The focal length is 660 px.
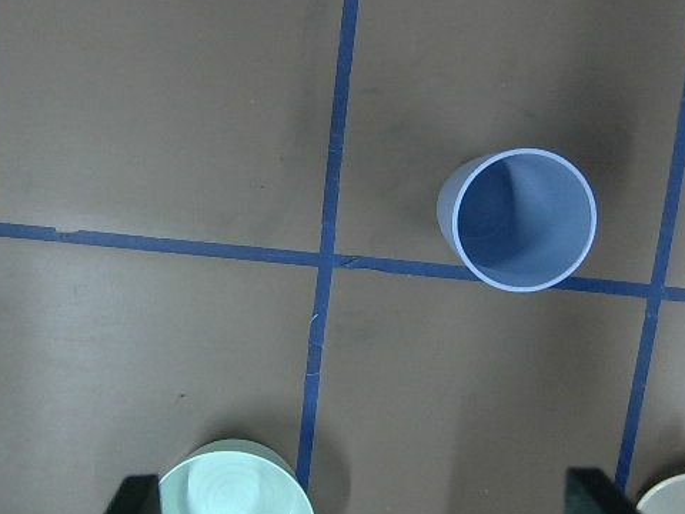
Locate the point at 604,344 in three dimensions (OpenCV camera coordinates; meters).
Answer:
(0.188, 0.063, 0.486)

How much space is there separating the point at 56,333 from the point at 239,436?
0.150 m

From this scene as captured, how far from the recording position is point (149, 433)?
479 millimetres

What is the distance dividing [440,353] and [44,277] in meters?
0.285

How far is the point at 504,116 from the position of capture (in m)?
0.456

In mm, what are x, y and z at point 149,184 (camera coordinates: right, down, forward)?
(-133, -50, 450)

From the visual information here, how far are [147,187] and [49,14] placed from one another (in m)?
0.130

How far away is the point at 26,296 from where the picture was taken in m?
0.457

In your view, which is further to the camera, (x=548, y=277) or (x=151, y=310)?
(x=151, y=310)

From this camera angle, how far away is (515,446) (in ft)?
1.625

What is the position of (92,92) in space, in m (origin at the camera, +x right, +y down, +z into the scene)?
(-0.169, -0.111, 0.438)

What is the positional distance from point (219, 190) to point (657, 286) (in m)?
0.316

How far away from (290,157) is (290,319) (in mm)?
114

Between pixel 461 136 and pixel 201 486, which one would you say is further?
pixel 201 486

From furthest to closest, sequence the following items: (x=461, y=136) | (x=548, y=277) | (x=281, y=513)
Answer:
(x=281, y=513) > (x=461, y=136) > (x=548, y=277)

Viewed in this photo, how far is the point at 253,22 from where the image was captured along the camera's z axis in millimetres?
436

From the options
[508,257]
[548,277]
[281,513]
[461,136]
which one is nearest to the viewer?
[548,277]

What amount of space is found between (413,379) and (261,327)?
0.379 ft

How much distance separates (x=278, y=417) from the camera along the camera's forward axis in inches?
18.99

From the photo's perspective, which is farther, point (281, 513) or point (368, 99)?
point (281, 513)

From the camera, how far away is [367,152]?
45.5 centimetres

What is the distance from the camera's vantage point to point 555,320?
18.97 inches

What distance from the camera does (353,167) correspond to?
1.496 feet
